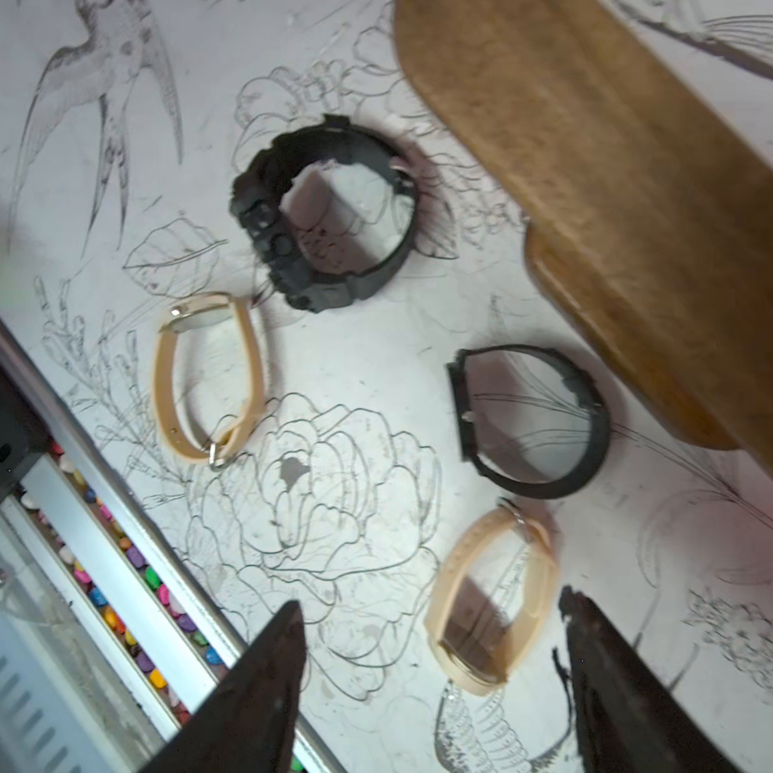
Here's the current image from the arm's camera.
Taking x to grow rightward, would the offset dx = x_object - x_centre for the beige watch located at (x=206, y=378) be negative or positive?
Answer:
negative
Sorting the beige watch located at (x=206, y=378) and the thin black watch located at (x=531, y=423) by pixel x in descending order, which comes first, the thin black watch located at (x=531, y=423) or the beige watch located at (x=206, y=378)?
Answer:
the thin black watch
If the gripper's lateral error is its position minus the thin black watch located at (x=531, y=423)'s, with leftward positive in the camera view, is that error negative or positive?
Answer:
positive
